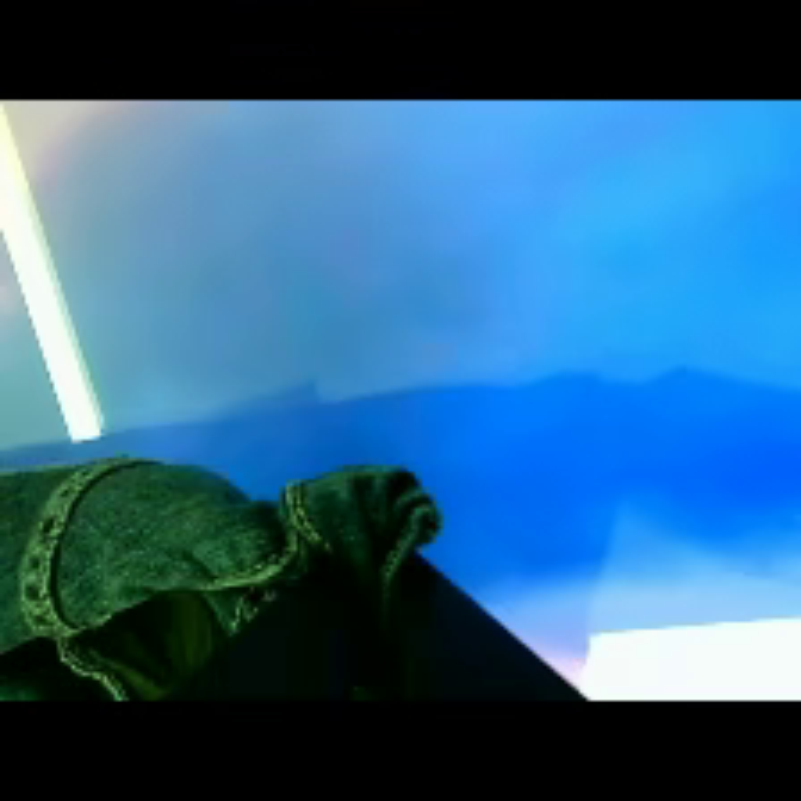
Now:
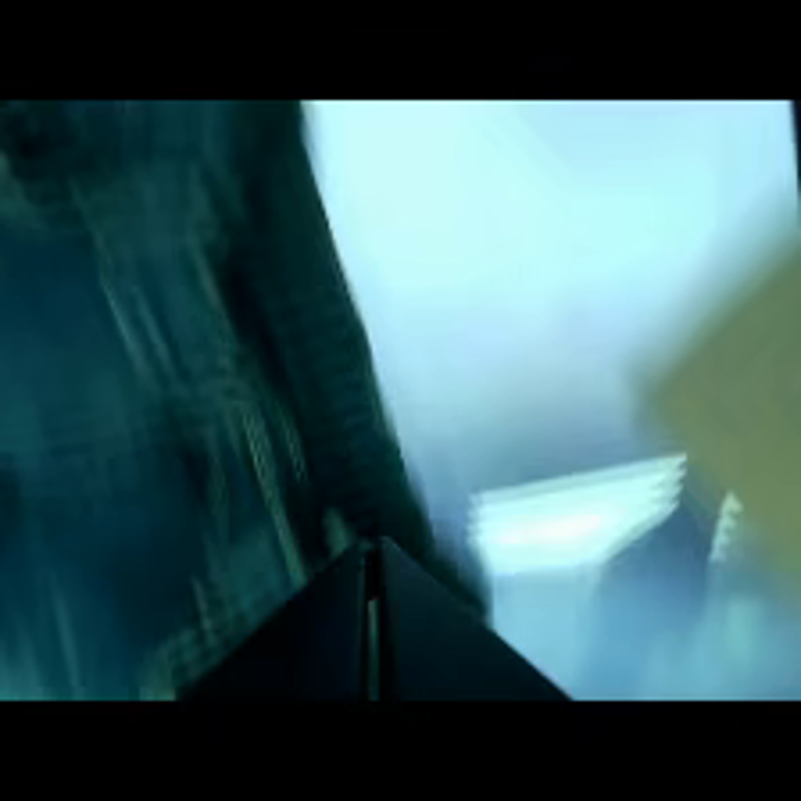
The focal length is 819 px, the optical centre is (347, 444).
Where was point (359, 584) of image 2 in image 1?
on the gripper
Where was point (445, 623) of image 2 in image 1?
on the gripper
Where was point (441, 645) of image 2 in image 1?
on the gripper
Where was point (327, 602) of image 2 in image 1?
on the gripper
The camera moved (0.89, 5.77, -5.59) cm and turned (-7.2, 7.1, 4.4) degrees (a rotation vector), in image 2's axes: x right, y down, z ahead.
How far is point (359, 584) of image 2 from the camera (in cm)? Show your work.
Match in image 1: it moves with the camera, so can't triangulate
Estimated depth: about 16.1 cm
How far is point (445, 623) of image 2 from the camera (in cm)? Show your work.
Match in image 1: it moves with the camera, so can't triangulate
Estimated depth: about 14.8 cm
